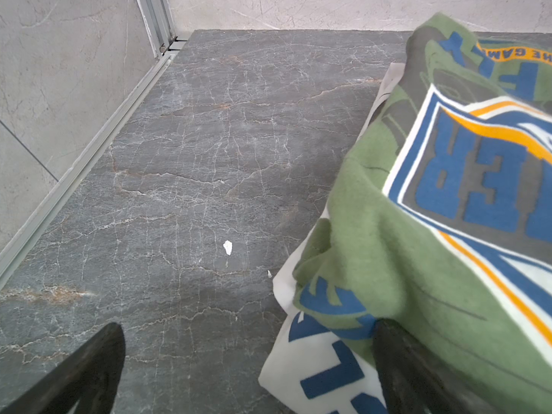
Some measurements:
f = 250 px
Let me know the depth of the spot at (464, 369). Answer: 75 mm
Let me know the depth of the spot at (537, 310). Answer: 75 mm
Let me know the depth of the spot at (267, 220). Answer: 187 mm
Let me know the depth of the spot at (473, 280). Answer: 78 mm
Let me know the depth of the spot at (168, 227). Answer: 182 mm
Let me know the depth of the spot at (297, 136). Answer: 235 mm
